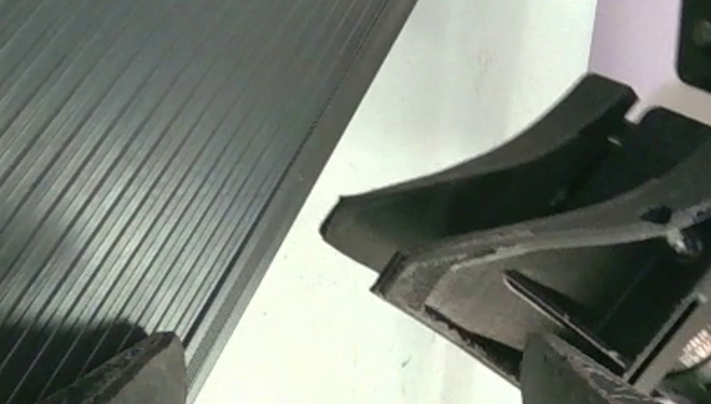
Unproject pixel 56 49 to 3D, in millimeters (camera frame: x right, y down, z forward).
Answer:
(-46, -23, 120)

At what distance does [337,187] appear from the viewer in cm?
39.0

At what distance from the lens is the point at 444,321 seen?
0.205 m

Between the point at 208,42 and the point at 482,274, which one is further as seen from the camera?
the point at 482,274

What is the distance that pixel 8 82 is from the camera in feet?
0.371

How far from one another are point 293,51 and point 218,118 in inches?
1.13

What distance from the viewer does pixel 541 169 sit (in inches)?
10.16

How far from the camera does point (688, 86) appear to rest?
278mm

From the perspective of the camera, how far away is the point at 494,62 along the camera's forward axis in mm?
555

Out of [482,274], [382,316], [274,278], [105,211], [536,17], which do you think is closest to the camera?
[105,211]

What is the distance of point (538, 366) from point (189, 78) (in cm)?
8.2

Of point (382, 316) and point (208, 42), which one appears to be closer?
point (208, 42)

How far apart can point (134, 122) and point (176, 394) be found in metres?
0.051

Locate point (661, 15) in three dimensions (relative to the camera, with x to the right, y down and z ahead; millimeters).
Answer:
(305, -185, 789)

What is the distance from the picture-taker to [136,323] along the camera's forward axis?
0.141m

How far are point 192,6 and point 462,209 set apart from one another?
12.7cm

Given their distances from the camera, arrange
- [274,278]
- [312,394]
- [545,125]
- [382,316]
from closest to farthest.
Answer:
[545,125] → [274,278] → [312,394] → [382,316]

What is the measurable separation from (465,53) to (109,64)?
398 millimetres

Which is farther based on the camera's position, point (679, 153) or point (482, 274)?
point (679, 153)

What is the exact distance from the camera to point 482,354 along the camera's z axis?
0.214 metres

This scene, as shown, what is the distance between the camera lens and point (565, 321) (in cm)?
22.0

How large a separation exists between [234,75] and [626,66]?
728mm

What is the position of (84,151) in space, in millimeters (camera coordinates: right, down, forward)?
(-44, -8, 127)
